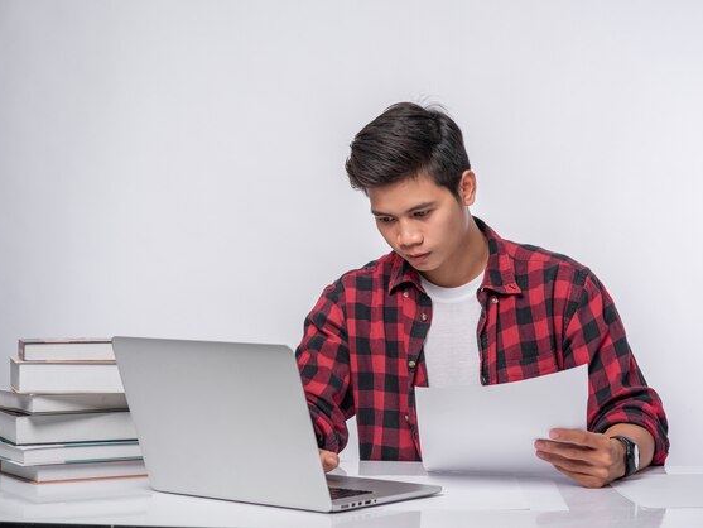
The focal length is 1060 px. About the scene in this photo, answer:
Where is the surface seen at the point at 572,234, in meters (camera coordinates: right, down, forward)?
(0.59, -0.08, 2.82)

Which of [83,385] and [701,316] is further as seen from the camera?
[701,316]

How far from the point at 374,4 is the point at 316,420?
4.68ft

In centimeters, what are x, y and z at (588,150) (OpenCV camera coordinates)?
(63, -30, 282)

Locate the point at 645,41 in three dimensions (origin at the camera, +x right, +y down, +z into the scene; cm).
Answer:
(78, -59, 279)

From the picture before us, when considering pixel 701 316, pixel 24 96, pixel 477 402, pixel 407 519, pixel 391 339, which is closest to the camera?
pixel 407 519

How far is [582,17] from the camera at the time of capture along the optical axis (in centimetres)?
283

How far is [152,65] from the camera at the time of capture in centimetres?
314

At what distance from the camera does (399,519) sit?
4.22 feet

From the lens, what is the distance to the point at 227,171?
10.1 feet

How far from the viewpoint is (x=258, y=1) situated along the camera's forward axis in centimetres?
307

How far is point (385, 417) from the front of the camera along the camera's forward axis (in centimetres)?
220

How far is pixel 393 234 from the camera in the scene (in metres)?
1.99

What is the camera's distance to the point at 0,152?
10.7ft

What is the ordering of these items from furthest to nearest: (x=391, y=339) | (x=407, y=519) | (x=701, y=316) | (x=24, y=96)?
(x=24, y=96) > (x=701, y=316) > (x=391, y=339) > (x=407, y=519)

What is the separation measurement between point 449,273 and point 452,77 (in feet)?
3.09

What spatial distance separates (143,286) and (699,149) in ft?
5.27

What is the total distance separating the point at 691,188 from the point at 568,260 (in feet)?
2.64

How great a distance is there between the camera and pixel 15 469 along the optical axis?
1658mm

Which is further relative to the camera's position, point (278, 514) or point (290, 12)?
point (290, 12)

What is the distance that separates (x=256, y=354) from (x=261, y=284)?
1740 millimetres

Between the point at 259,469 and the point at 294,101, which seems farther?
the point at 294,101

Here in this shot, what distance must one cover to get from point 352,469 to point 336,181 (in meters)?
1.37
